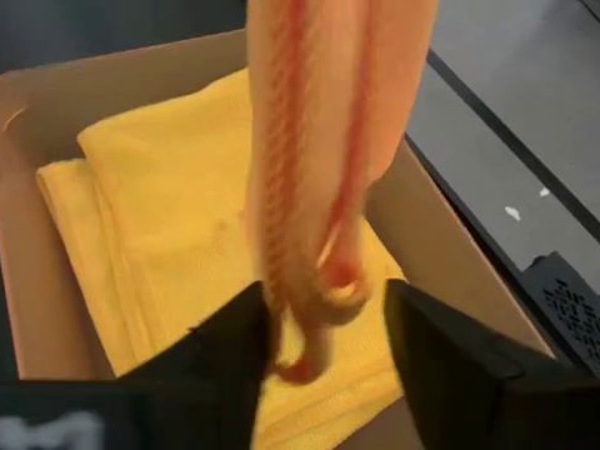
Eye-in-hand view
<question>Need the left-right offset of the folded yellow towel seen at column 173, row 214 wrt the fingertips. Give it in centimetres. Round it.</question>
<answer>About 7 cm to the left.</answer>
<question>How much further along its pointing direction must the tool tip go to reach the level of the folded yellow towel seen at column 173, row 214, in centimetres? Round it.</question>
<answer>It's 11 cm.</answer>
